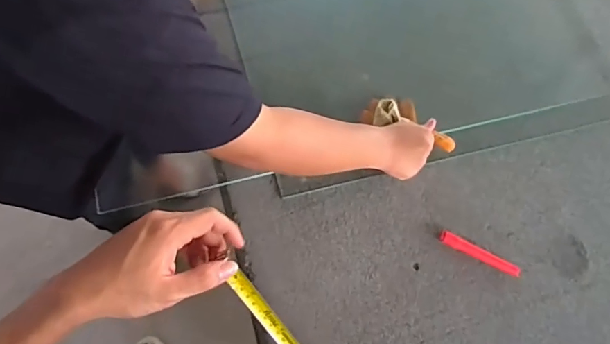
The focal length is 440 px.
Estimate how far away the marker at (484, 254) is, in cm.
73.9
